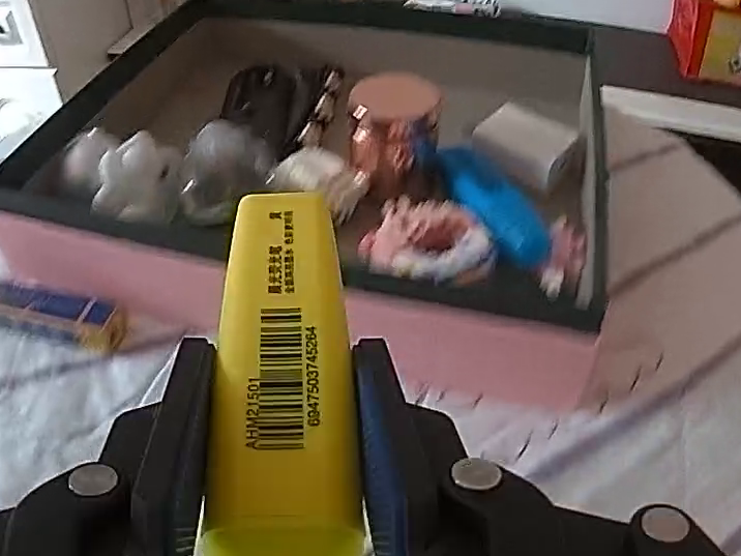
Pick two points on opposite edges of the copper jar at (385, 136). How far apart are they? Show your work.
Actual size ≈ 4.2 cm
Edges: (350, 136), (436, 136)
Apparent size = 436 − 350 = 86 px
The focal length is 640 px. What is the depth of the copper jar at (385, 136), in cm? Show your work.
Distance from the camera = focal length × actual size / apparent size = 640 × 4.2 / 86 = 31.3 cm
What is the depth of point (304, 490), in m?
0.09
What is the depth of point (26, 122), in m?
1.21
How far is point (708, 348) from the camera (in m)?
0.23
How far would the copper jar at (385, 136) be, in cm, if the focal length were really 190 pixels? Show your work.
Distance from the camera = focal length × actual size / apparent size = 190 × 4.2 / 86 = 9.3 cm
